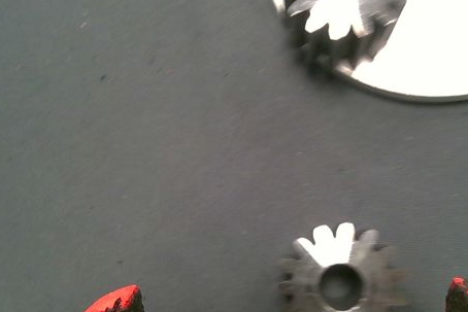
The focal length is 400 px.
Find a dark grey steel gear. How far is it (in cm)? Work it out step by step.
Location: (340, 287)
Opposite edges: (288, 301), (402, 272)
Size in pixels = √((402 − 288)² + (301 − 272)²) = 118 px
Physical size ≈ 3.7 cm
Depth = focal length × physical size / size in pixels = 400 × 3.7 / 118 = 12.5 cm
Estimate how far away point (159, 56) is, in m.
0.158
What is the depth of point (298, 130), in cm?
15.2
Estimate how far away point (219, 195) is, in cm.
15.2
